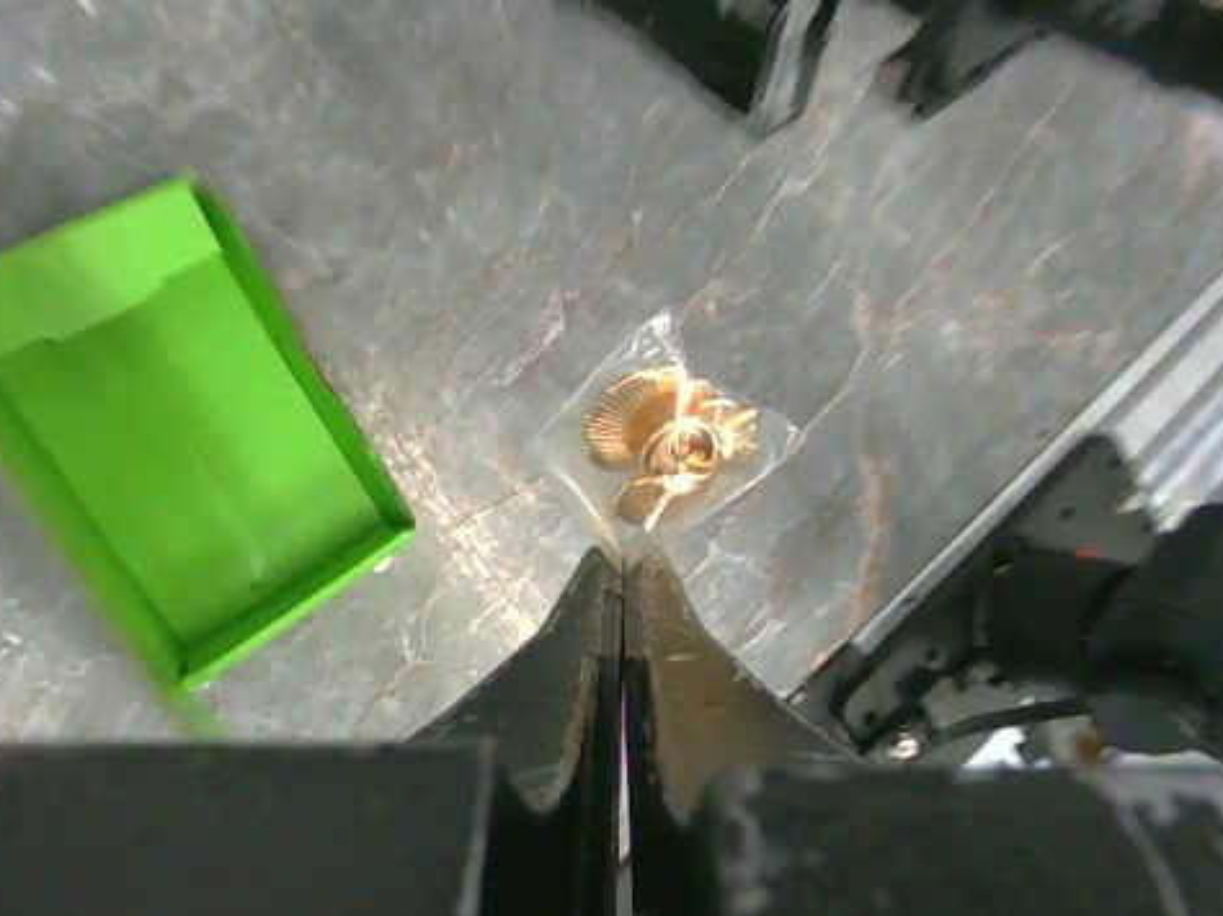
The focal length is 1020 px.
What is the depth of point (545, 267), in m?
0.365
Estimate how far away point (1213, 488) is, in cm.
53.4
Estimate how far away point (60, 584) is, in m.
0.300
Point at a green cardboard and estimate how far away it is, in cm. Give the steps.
Location: (119, 354)
Edge pixels: (4, 466), (264, 275)
Size in pixels = √((264 − 4)² + (466 − 275)²) = 323 px
True size ≈ 9.0 cm
Distance = focal length × true size ÷ size in pixels = 1020 × 9.0 ÷ 323 = 28.4 cm
